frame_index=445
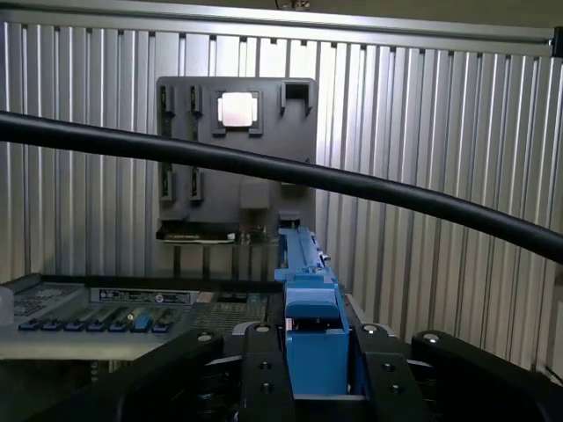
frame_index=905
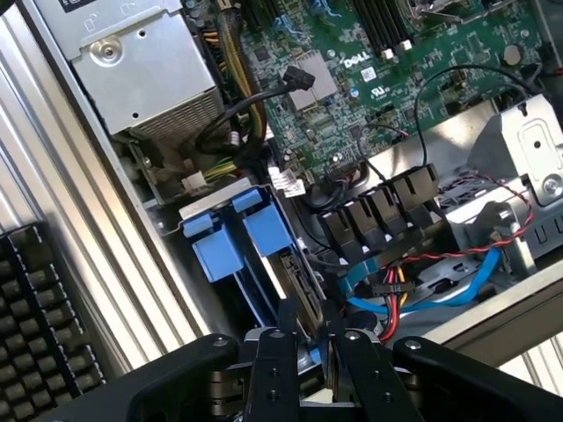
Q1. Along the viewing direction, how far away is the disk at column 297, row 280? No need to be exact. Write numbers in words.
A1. Eight inches.

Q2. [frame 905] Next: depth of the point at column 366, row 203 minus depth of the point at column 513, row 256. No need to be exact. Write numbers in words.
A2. Two inches.

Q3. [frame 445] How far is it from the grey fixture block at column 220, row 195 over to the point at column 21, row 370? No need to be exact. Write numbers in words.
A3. Eleven inches.

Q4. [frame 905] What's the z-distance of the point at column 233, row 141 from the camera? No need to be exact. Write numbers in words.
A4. Thirteen inches.

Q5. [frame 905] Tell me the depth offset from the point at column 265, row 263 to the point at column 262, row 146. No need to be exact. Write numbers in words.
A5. Three inches.

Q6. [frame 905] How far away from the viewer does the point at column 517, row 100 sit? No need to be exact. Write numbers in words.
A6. Fifteen inches.

